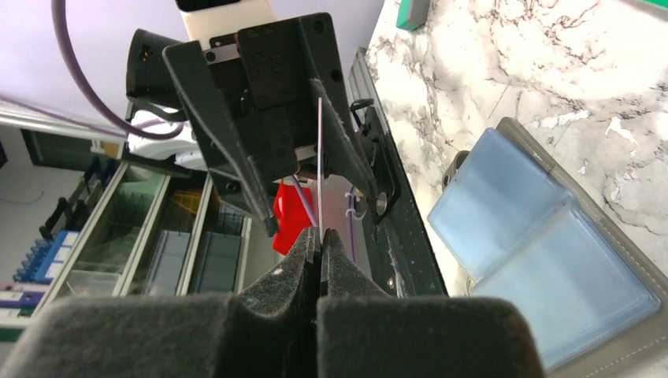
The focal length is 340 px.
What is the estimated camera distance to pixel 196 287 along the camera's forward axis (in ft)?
6.798

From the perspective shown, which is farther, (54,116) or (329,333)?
(54,116)

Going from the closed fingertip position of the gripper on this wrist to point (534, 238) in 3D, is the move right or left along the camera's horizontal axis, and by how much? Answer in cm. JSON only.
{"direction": "right", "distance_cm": 12.2}

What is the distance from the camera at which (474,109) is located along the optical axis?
29.4cm

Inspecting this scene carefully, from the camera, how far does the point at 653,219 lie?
0.154 m

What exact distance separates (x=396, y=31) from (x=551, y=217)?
1.294 feet

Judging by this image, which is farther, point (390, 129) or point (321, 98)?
point (390, 129)

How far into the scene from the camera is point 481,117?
283mm

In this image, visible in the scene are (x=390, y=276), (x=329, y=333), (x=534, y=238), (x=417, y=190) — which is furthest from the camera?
(x=390, y=276)

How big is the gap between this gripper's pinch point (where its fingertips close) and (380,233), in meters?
0.300

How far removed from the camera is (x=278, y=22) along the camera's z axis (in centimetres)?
20.8

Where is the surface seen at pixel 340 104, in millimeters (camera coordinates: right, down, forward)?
(3, -52, 204)

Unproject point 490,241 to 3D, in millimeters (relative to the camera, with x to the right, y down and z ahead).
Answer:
(104, 34, 230)

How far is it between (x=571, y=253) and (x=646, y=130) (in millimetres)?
69

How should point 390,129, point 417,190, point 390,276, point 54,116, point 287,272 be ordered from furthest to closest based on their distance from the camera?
point 54,116 > point 390,129 > point 390,276 > point 417,190 > point 287,272

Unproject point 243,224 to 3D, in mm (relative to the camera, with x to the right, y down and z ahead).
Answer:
(-674, 246, 2474)

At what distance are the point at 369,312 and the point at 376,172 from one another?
1.446 ft

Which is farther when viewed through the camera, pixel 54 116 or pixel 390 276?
pixel 54 116

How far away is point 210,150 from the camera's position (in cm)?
21.1

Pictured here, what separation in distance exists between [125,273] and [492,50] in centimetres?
226.8

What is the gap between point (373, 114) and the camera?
0.521m

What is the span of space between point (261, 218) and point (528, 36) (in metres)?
0.228

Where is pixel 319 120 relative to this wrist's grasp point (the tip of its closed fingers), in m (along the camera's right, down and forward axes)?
(-0.005, -0.064, 0.069)

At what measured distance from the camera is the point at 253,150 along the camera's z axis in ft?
0.734

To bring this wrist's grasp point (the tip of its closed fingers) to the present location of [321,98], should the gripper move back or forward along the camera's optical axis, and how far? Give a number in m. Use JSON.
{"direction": "forward", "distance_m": 0.060}

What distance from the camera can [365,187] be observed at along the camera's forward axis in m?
0.188

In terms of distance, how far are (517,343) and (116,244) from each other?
101.95 inches
